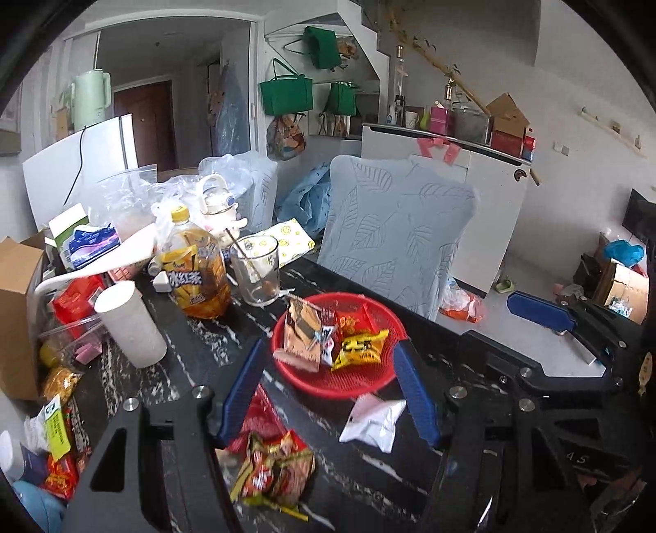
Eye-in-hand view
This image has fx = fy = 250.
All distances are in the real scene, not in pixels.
How long would a straight line from pixel x=386, y=366 to pixel x=131, y=315 be?
~356 millimeters.
Pixel x=351, y=127 or pixel x=249, y=356: which one is nearer the camera?
Pixel x=249, y=356.
How far does the camera sit from pixel x=386, y=366?
~308 millimeters.
depth of pixel x=421, y=354
~363 millimeters.
I'm wondering how far pixel x=249, y=356 is from pixel x=440, y=226.
~614 millimeters.
Depth estimate for pixel x=131, y=315, please.
~268 millimeters.
